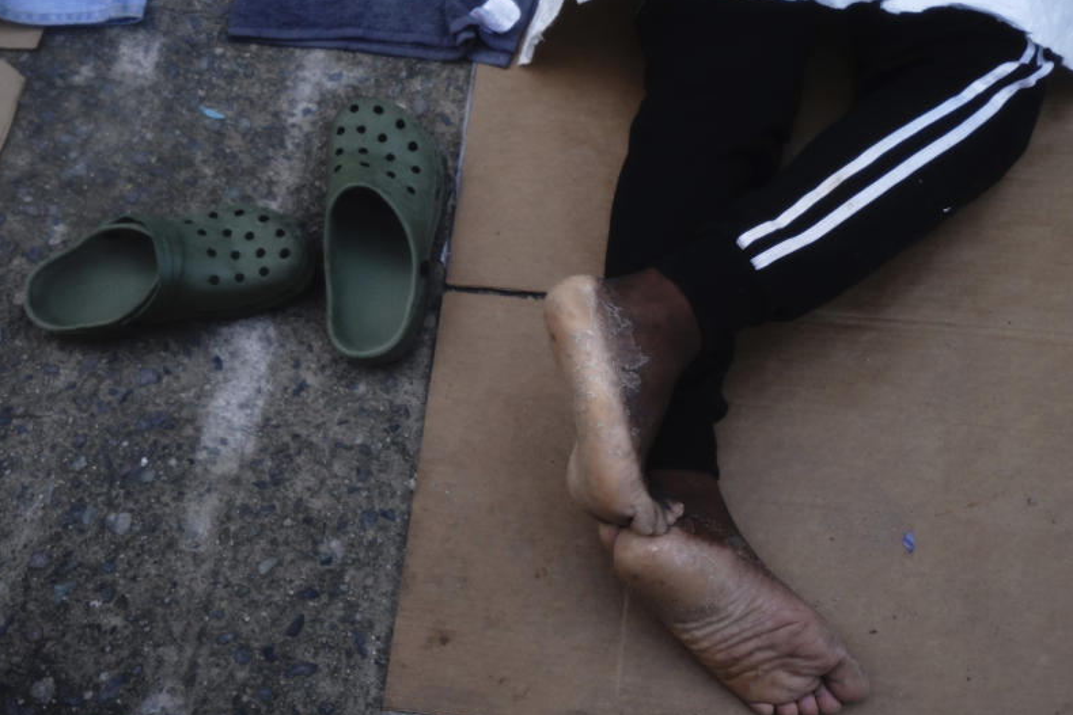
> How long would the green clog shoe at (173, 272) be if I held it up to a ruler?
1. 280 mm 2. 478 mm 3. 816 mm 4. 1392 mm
1
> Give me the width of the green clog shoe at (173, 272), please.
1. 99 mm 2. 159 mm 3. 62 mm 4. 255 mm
1
